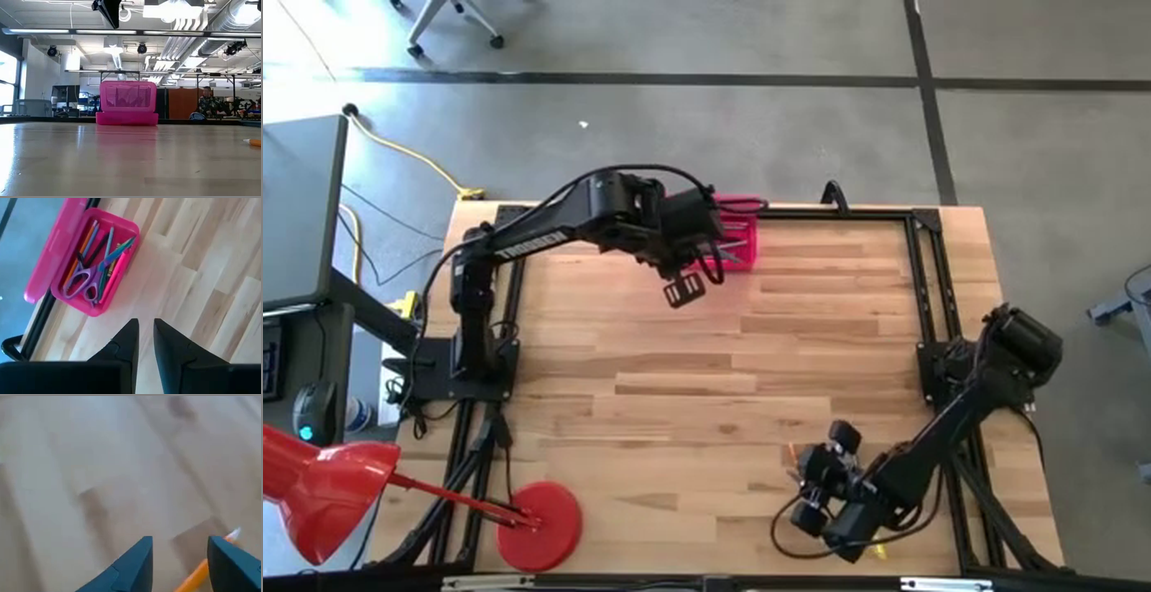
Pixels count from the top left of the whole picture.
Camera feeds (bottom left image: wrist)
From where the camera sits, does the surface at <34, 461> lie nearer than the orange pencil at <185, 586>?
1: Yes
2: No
2: No
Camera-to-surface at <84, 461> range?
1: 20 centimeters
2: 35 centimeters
1: 20 centimeters
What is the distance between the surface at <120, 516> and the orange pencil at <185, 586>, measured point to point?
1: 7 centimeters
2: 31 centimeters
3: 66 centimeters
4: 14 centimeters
1: 7 centimeters
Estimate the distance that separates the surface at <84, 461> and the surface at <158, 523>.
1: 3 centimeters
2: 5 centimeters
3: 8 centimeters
3: 8 centimeters
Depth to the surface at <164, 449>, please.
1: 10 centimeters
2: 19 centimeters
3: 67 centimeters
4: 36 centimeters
2: 19 centimeters
